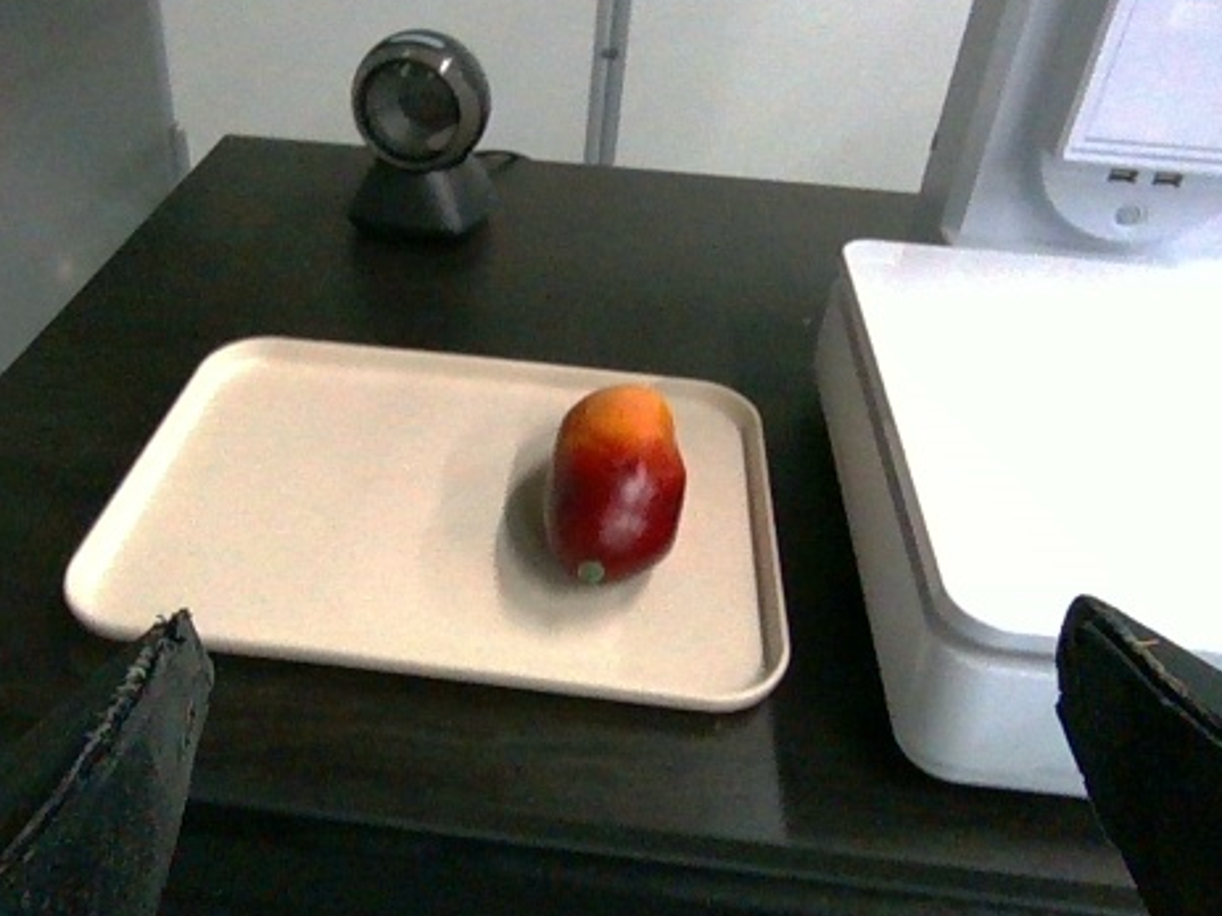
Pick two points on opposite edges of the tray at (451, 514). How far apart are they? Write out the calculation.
Actual size ≈ 30.2 cm
Edge pixels: (129, 475), (774, 555)
Size in the image = √((774 − 129)² + (555 − 475)²) = 650 px
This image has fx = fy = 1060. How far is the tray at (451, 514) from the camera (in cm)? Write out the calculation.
Distance from the camera = focal length × actual size ÷ size in the image = 1060 × 30.2 ÷ 650 = 49.2 cm
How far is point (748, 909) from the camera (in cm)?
38.1
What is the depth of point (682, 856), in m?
0.375
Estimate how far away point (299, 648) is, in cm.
42.3
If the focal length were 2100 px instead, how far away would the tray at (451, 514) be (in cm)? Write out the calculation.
Distance from the camera = focal length × actual size ÷ size in the image = 2100 × 30.2 ÷ 650 = 97.6 cm
